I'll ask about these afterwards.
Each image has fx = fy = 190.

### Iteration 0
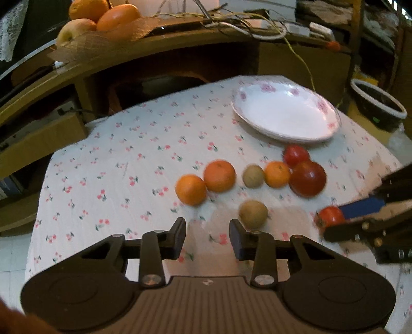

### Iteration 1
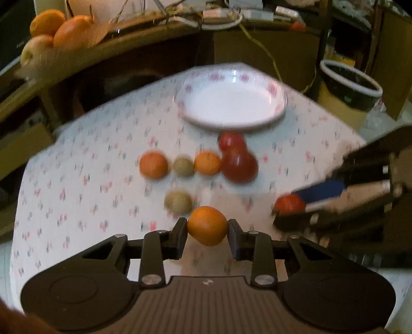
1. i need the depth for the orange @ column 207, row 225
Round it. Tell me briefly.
About 14 centimetres.
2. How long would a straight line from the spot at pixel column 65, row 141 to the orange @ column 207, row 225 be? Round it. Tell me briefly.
Roughly 33 centimetres in a straight line.
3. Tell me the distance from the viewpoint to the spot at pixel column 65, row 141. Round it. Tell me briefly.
Close to 29 centimetres.
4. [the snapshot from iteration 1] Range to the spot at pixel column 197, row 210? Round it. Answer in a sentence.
It's 15 centimetres away.
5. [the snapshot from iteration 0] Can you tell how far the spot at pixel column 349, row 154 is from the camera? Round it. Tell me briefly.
Maybe 23 centimetres.
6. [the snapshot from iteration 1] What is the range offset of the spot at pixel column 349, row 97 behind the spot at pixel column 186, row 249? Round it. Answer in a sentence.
The spot at pixel column 349, row 97 is farther by 27 centimetres.
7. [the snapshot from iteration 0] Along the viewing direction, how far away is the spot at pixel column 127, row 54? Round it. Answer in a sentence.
That's 26 centimetres.
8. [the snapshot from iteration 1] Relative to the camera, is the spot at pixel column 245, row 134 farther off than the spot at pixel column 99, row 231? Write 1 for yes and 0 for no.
1
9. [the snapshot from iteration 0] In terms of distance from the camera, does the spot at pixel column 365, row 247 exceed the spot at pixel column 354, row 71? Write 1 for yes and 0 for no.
0
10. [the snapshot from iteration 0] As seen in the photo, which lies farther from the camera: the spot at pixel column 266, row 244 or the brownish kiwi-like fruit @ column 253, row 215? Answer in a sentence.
I'd go with the brownish kiwi-like fruit @ column 253, row 215.
